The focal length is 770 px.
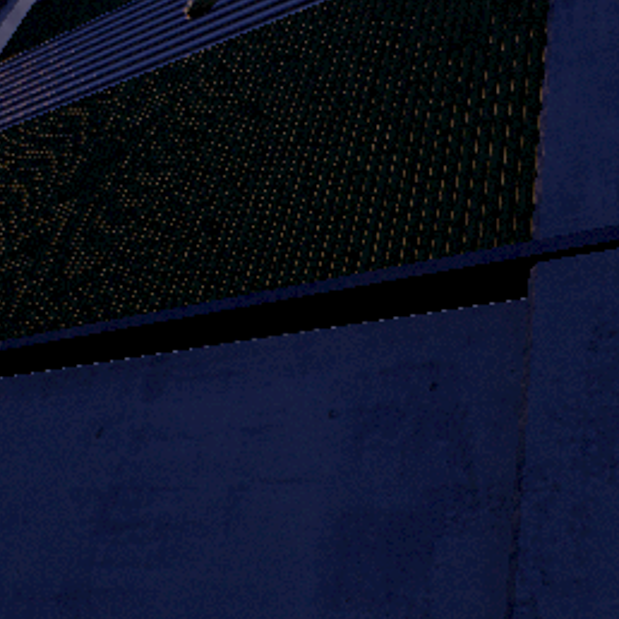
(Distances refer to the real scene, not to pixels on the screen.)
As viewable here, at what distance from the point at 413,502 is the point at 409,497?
0.03 meters

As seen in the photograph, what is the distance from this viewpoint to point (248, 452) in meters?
3.60

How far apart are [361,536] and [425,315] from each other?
3.32ft

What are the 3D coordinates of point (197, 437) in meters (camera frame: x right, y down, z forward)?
(-0.52, 0.62, 3.84)

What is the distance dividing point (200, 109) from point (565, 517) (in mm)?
4377

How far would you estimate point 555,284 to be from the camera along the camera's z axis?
9.41 ft

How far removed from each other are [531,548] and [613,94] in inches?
79.0

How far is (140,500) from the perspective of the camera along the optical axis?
3.83 m

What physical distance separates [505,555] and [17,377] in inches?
139

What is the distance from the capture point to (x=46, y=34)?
8.97 metres

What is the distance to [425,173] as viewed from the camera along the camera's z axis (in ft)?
13.0

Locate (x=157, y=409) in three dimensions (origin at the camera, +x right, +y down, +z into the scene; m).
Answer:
(-0.77, 0.51, 4.14)

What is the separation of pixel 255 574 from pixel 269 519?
0.75 feet

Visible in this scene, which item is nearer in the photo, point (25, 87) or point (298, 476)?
point (298, 476)

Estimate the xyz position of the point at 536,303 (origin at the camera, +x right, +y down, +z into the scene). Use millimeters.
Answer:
(880, -26, 2871)

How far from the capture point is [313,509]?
3210mm

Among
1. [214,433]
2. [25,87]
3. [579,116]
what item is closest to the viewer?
[579,116]

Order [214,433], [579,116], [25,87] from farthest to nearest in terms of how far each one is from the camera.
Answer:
[25,87]
[214,433]
[579,116]

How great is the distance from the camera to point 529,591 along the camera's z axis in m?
2.31

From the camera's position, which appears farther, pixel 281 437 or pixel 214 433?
pixel 214 433

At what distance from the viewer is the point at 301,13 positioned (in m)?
5.81

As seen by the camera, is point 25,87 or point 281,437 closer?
point 281,437

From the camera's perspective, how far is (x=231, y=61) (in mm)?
5995
